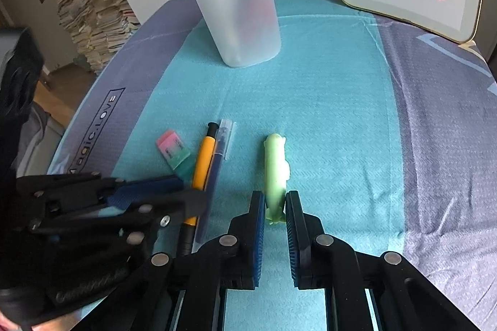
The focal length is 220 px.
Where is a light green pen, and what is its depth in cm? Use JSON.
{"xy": [275, 167], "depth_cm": 13.9}
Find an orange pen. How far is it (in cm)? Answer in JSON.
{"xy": [201, 160], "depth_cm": 15.7}
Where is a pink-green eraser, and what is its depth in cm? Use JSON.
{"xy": [173, 149], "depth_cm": 16.8}
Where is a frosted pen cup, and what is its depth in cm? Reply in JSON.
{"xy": [239, 16], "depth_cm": 16.8}
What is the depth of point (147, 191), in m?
0.130
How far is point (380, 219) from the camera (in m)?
0.123
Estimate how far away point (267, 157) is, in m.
0.147
